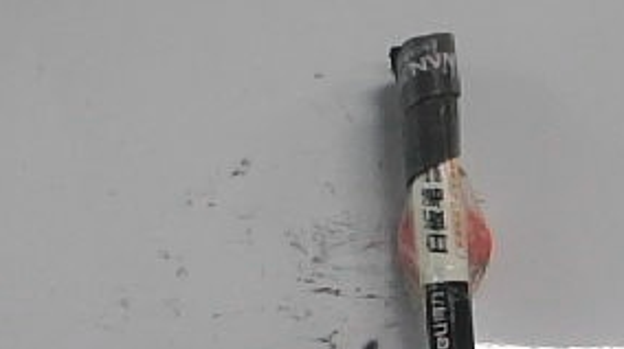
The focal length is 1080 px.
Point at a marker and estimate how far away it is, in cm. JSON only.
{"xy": [444, 235], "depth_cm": 32.8}
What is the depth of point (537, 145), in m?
0.359
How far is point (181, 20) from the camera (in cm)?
36.8
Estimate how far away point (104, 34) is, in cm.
36.8
